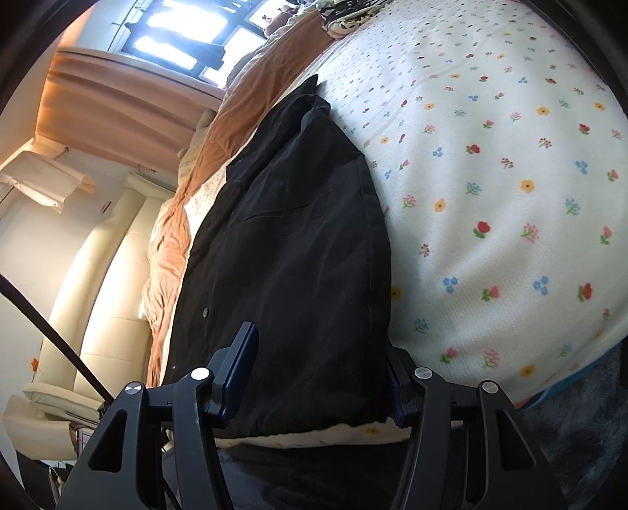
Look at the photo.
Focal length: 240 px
(1) Do you see a cream padded headboard anywhere? Return a boolean.
Solution: True
